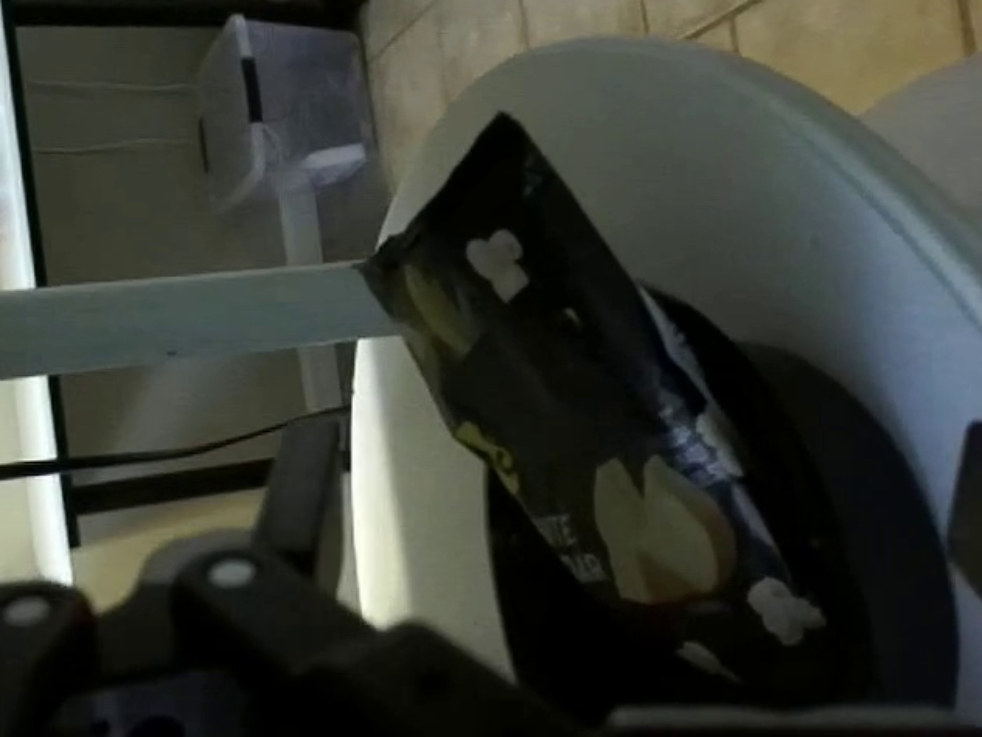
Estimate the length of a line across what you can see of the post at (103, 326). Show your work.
Physical size ≈ 3.2 cm
Opposite edges: (99, 283), (108, 369)
Size in pixels = √((108 − 99)² + (369 − 283)²) = 86 px
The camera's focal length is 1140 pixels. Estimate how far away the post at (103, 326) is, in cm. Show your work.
Depth = focal length × physical size / size in pixels = 1140 × 3.2 / 86 = 42.4 cm
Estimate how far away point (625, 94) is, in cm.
38.7
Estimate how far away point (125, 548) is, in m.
2.625
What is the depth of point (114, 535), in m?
2.617
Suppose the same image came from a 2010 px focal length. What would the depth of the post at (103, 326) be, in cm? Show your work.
Depth = focal length × physical size / size in pixels = 2010 × 3.2 / 86 = 74.8 cm
